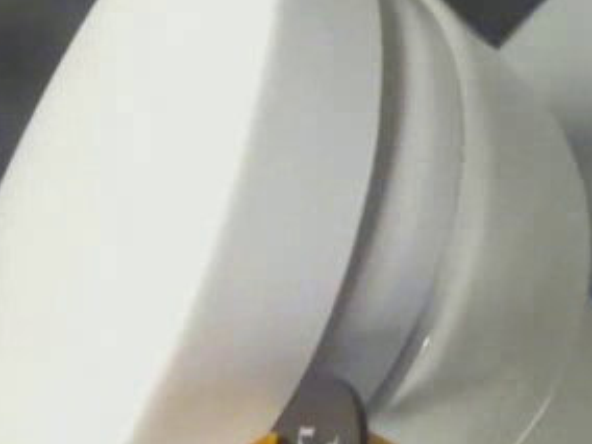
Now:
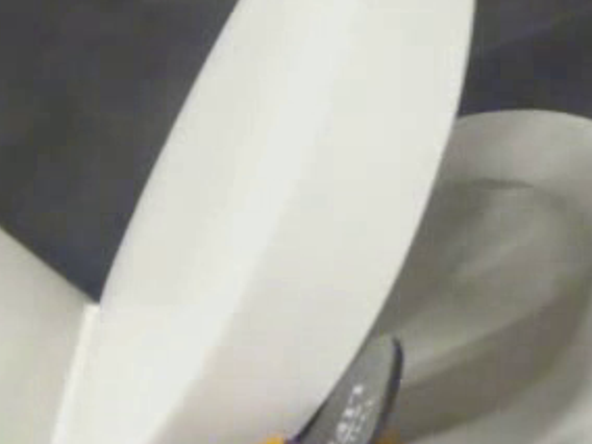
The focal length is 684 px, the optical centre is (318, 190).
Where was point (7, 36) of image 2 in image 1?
out of view
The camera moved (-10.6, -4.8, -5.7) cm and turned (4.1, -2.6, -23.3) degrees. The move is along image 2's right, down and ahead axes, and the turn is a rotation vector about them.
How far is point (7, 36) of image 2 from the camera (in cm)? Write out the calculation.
Match in image 1: out of view, so can't triangulate
Depth by eye ≈ 67.2 cm
